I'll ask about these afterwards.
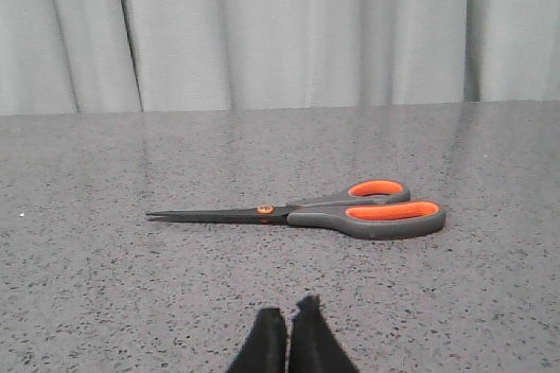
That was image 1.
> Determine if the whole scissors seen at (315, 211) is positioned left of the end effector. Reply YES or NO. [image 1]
NO
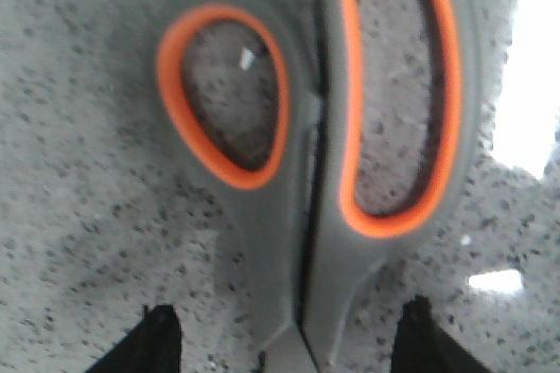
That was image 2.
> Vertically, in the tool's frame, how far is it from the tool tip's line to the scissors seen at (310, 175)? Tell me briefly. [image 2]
That's 3.2 cm up, gripper frame.
